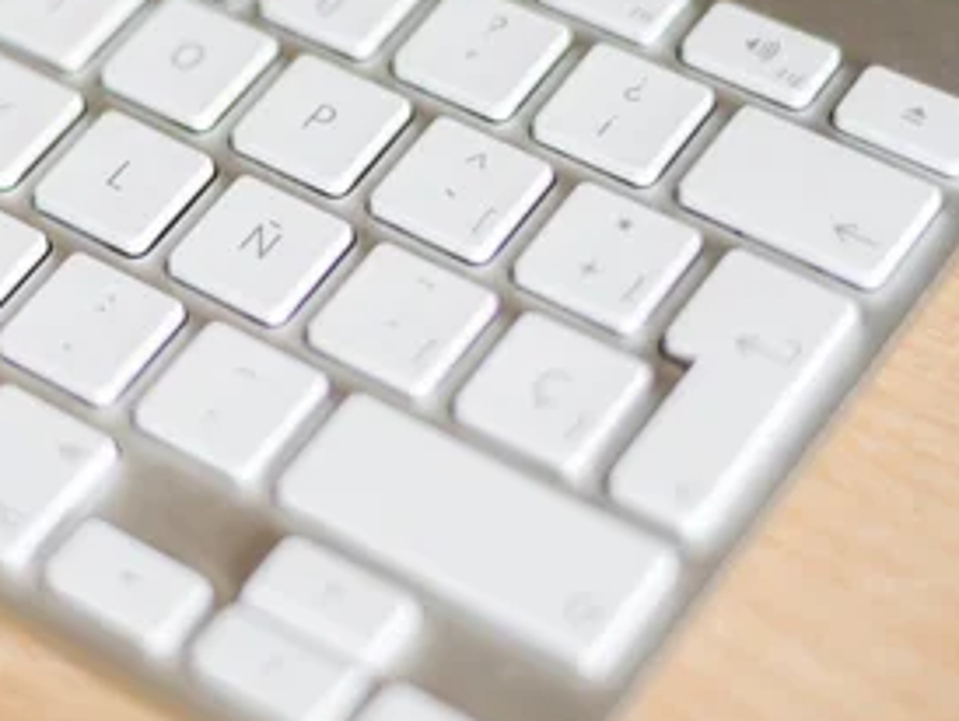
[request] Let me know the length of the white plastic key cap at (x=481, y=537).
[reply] 4 cm
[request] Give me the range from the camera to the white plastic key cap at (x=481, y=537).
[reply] 32 cm
